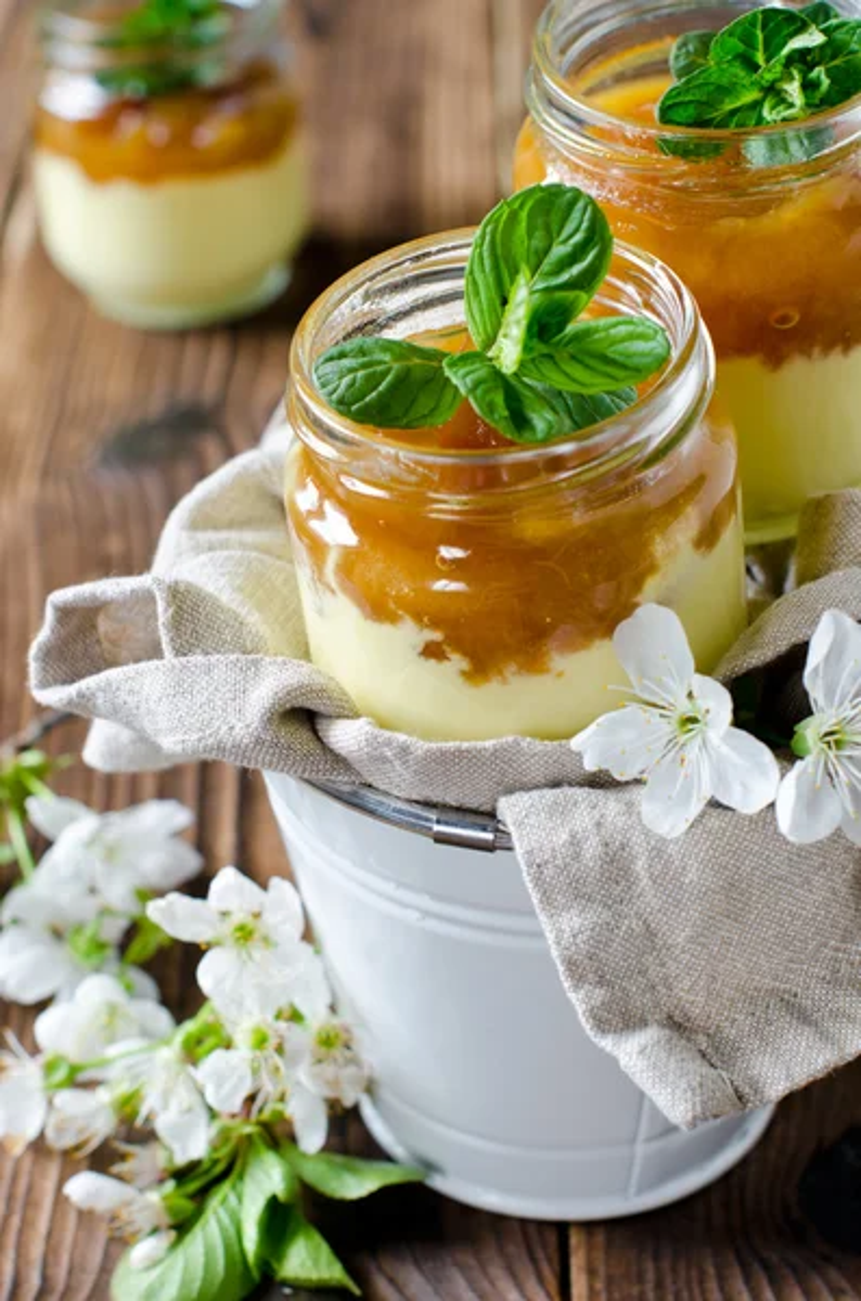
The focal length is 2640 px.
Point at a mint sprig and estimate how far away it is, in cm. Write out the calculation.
Location: (510, 337)
Opposite edges: (345, 415), (606, 272)
Apparent size = sqrt((606 - 345)^2 + (415 - 272)^2) = 298 px
Physical size ≈ 4.4 cm
Distance = focal length * physical size / apparent size = 2640 * 4.4 / 298 = 39.0 cm
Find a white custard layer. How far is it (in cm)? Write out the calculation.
Location: (512, 699)
Opposite edges: (343, 686), (742, 621)
Apparent size = sqrt((742 - 343)^2 + (686 - 621)^2) = 404 px
Physical size ≈ 6.2 cm
Distance = focal length * physical size / apparent size = 2640 * 6.2 / 404 = 40.5 cm
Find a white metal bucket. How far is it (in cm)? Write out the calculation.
Location: (480, 1018)
Opposite edges: (276, 775), (632, 1213)
Apparent size = sqrt((632 - 276)^2 + (1213 - 775)^2) = 564 px
Physical size ≈ 9.8 cm
Distance = focal length * physical size / apparent size = 2640 * 9.8 / 564 = 45.9 cm
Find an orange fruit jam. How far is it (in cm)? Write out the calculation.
Location: (504, 536)
Opposite edges: (296, 545), (729, 523)
Apparent size = sqrt((729 - 296)^2 + (545 - 523)^2) = 434 px
Physical size ≈ 6.4 cm
Distance = focal length * physical size / apparent size = 2640 * 6.4 / 434 = 38.9 cm
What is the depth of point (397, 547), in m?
0.392
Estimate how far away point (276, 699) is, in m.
0.407
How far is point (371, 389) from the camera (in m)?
0.387
